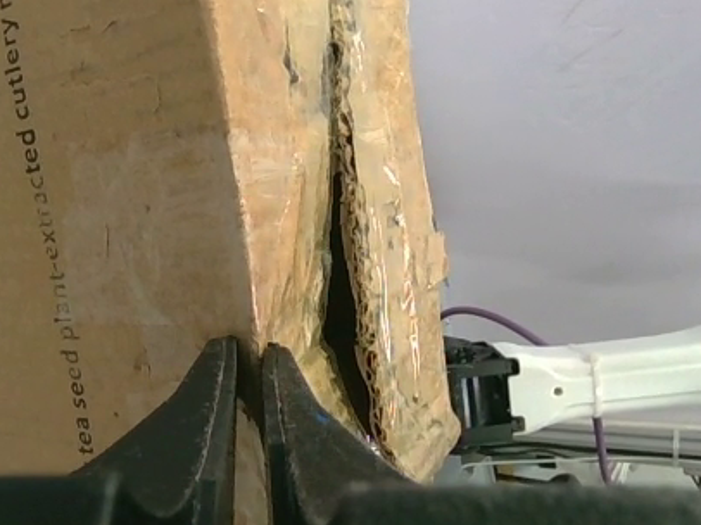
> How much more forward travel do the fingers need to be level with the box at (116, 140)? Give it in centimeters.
3.4
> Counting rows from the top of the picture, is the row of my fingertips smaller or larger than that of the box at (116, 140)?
larger
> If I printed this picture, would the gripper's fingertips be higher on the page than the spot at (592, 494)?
yes
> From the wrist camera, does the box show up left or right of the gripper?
left
